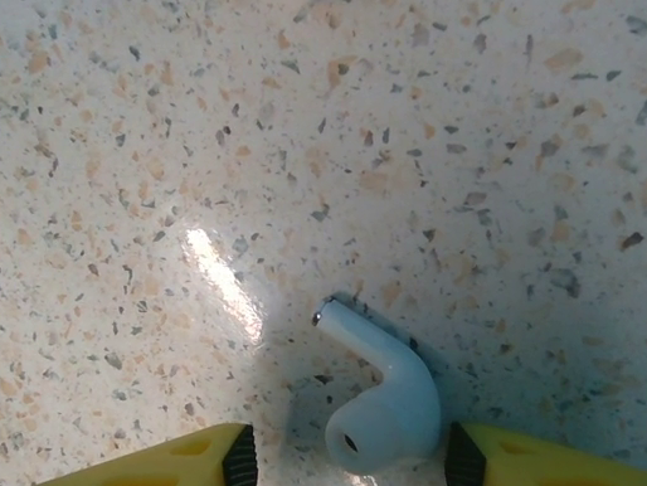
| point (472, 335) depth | 8.7 centimeters |
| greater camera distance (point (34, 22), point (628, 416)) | point (34, 22) |
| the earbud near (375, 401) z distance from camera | 8.4 centimeters |
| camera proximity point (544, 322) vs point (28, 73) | point (544, 322) |
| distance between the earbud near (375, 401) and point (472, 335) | 2.1 centimeters |
